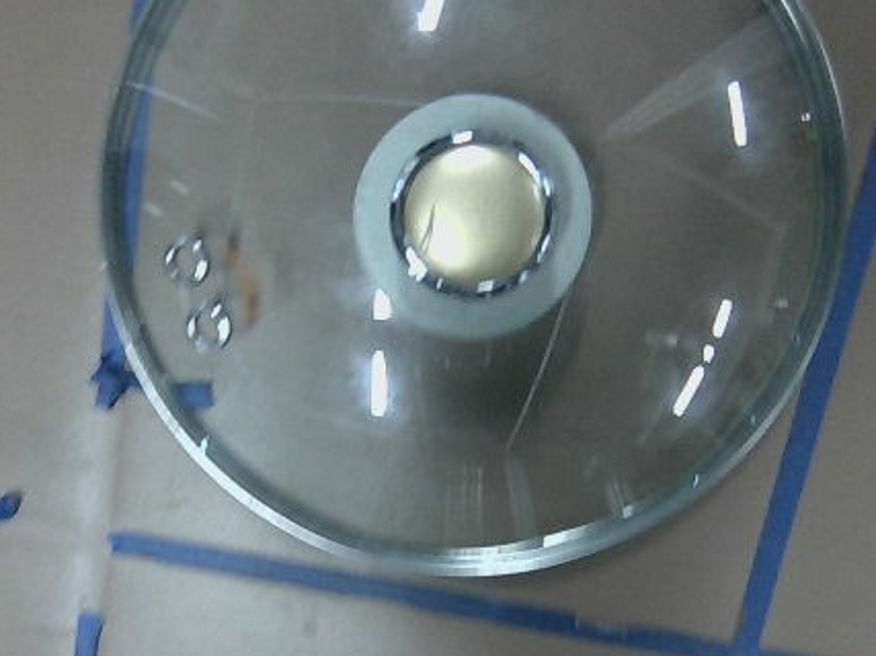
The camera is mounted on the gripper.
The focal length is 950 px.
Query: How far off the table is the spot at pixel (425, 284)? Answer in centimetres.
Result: Around 3.4 centimeters.
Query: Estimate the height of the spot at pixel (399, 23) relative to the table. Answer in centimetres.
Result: Around 0.0 centimeters.
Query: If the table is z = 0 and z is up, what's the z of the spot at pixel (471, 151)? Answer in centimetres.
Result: Around 3.7 centimeters.
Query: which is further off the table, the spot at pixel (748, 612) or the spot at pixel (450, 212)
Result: The spot at pixel (450, 212).
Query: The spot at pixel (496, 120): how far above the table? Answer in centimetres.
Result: Around 2.8 centimeters.
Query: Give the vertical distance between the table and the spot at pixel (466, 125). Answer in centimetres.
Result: Around 3.2 centimeters.
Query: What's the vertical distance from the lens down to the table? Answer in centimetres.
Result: Around 32.8 centimeters.
